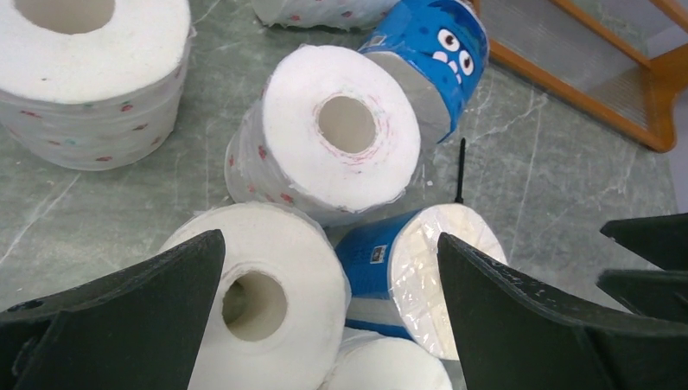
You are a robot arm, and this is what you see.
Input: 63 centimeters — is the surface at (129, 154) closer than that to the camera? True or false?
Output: true
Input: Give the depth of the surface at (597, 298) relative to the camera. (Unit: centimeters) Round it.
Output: Estimated at 51 centimeters.
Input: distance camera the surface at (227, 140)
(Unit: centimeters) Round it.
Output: I'd estimate 31 centimeters.
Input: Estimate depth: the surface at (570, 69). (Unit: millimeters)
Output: Looks like 572 millimeters.
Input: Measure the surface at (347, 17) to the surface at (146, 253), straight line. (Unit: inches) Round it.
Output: Roughly 10 inches.
